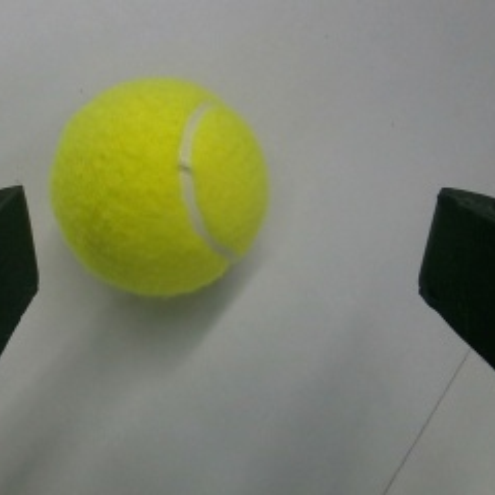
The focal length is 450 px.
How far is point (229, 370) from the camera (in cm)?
15.5
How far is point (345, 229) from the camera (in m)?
0.185
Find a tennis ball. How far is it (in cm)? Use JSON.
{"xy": [159, 186], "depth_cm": 11.0}
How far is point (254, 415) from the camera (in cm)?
15.0
